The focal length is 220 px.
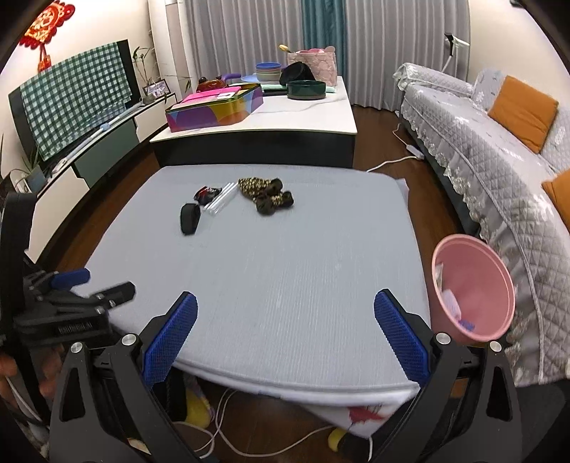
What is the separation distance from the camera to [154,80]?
1.369 m

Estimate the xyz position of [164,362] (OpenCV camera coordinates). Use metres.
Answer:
(-0.048, 0.051, 0.066)

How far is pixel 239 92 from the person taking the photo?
1.745ft

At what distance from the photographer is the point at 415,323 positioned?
73 mm

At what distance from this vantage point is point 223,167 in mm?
542

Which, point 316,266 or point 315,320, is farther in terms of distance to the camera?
point 316,266

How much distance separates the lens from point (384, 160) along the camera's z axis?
112.1 cm

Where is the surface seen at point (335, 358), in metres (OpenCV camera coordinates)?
(0.061, 0.153, 0.234)

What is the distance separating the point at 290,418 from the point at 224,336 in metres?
0.346

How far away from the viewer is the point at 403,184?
0.506m

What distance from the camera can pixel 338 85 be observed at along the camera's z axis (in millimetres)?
882

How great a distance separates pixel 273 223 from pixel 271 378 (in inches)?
10.17

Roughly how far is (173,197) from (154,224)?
0.300 feet

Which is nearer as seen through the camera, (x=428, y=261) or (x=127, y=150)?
(x=428, y=261)

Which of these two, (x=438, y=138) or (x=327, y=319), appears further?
(x=438, y=138)

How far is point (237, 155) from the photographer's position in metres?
0.530

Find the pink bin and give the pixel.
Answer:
(474, 289)

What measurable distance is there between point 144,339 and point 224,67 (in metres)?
2.522
